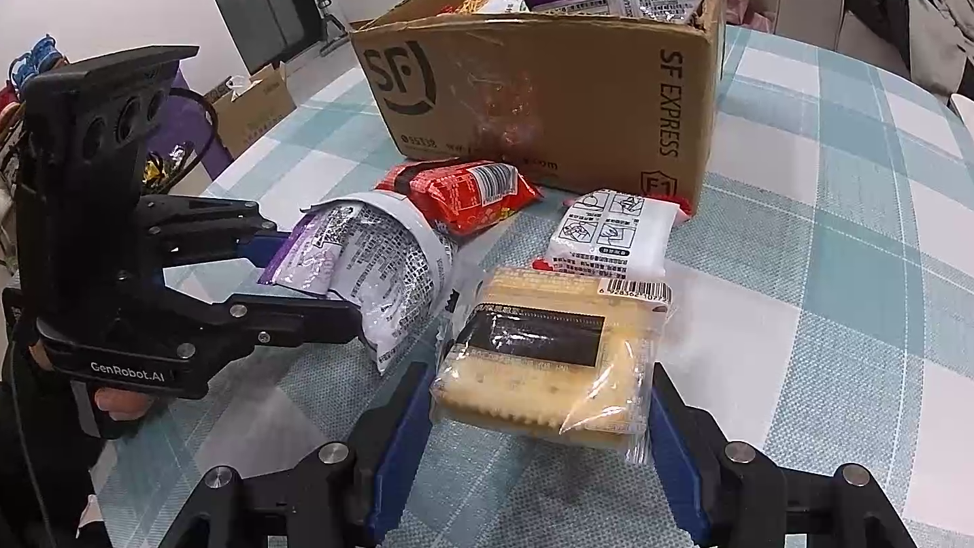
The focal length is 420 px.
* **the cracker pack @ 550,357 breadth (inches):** 2.3
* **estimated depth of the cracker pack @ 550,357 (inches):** 4.5
